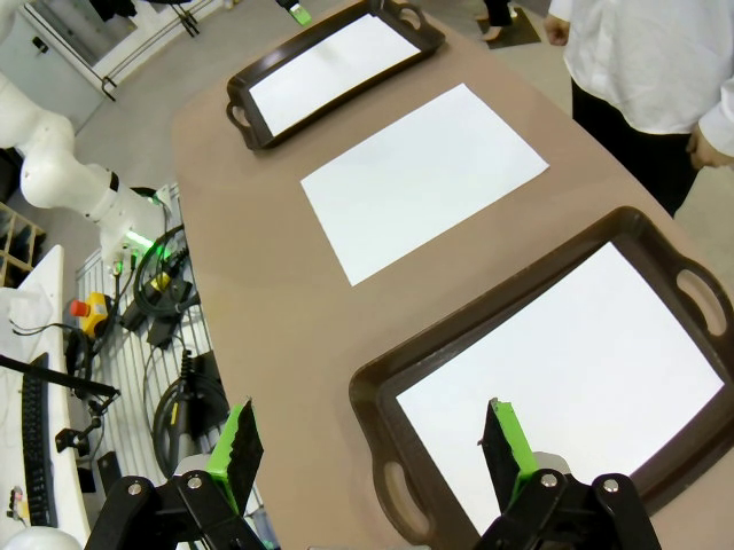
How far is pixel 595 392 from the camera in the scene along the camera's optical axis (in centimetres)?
36.3

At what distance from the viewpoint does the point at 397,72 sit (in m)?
0.631

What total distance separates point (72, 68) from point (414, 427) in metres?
4.548

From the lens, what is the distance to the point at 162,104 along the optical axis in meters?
2.742

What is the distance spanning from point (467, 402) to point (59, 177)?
2.598 ft

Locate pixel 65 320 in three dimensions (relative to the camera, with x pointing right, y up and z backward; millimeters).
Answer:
(-849, -94, -936)

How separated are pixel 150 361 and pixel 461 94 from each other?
774mm

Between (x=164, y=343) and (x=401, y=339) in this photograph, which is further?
(x=164, y=343)

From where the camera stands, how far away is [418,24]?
2.248ft

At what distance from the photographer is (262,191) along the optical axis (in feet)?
2.095

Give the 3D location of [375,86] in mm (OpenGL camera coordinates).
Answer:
(11, 341, -647)

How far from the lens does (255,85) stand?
0.775 meters

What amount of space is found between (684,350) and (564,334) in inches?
5.47

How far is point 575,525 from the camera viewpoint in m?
0.080

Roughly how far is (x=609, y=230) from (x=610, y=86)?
1.110 feet

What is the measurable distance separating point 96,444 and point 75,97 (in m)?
4.052

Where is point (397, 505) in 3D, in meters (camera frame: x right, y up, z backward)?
(0.029, -0.223, -0.380)

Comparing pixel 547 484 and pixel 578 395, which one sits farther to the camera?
pixel 578 395

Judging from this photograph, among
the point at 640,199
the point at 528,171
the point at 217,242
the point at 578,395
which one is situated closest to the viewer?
the point at 578,395

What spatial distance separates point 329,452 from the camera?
44.2 centimetres

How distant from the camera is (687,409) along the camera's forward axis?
1.039ft

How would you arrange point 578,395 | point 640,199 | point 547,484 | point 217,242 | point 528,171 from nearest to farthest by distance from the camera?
point 547,484, point 578,395, point 640,199, point 528,171, point 217,242

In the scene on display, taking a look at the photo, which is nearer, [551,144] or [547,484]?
[547,484]
